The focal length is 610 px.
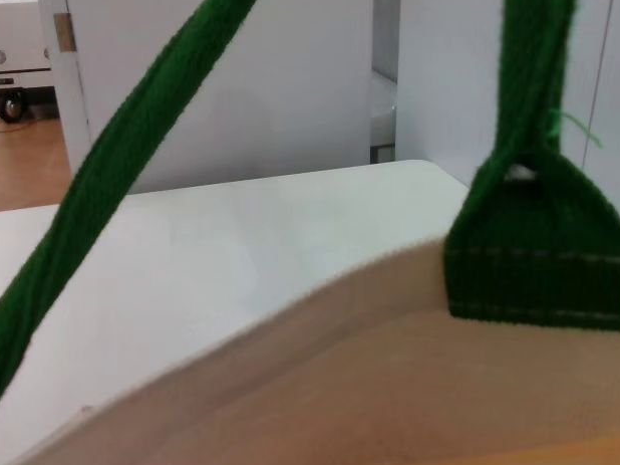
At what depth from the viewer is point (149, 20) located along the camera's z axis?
71.6 centimetres

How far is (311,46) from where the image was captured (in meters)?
0.799

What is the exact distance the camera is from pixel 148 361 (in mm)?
470

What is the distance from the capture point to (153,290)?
562mm

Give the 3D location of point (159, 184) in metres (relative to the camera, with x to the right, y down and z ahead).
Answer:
(-0.196, -0.063, 0.793)

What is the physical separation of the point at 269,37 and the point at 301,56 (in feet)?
0.168

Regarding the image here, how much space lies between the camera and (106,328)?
51.0 cm

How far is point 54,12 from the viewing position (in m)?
0.675

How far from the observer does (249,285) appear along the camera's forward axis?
1.856ft

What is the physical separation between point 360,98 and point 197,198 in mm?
281

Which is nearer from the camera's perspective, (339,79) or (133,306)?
(133,306)

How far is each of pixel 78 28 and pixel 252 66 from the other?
8.11 inches

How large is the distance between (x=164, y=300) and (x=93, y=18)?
1.160 ft

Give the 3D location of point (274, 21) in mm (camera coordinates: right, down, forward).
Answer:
(-44, -263, 762)

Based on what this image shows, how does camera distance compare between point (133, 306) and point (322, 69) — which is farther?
point (322, 69)

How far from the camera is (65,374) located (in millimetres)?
459

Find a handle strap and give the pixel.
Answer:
(119, 159)
